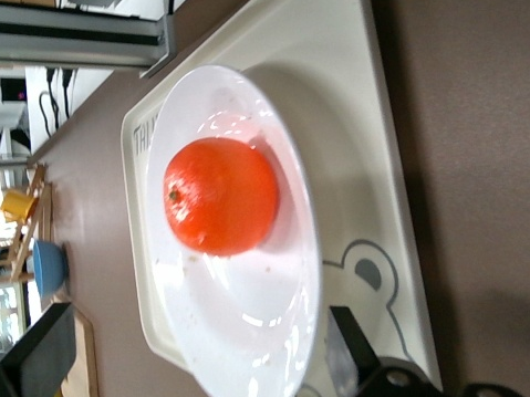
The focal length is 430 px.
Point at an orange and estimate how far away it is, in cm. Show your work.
Pixel: (221, 194)
Edges: (220, 138), (220, 254)
Apparent size = 254 − 138 = 116 px
Actual size ≈ 7.1 cm
Distance from the camera = focal length × actual size ÷ apparent size = 430 × 7.1 ÷ 116 = 26.3 cm
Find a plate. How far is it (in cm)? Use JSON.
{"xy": [241, 310], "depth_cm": 30.8}
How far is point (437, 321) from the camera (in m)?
0.19
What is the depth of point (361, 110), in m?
0.21
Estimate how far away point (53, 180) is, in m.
1.01
